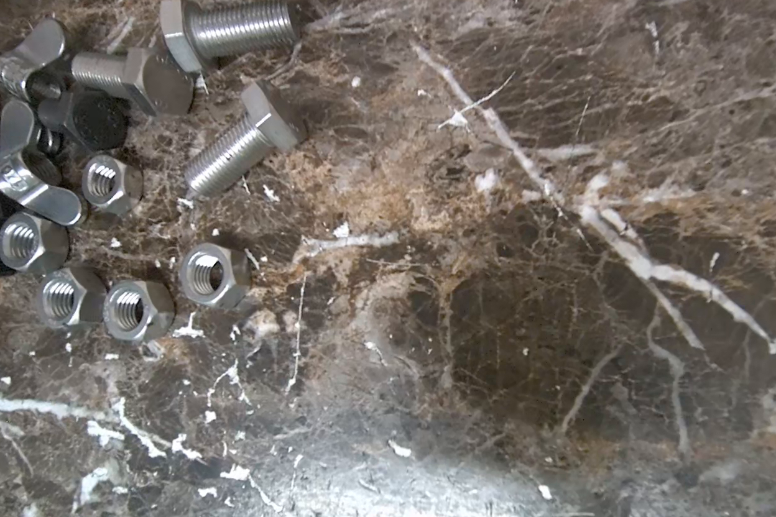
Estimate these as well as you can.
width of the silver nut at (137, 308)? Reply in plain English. 0.029 m or so.
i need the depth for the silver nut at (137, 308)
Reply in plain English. Approximately 0.190 m.
